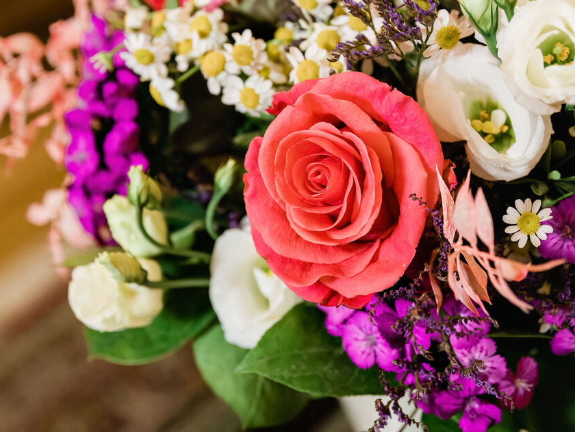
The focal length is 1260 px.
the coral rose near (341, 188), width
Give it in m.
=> 0.068 m
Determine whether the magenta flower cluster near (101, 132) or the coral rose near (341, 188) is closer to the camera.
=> The coral rose
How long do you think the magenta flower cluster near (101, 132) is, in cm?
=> 7.9 cm
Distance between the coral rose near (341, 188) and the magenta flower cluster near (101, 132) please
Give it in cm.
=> 13.4 cm
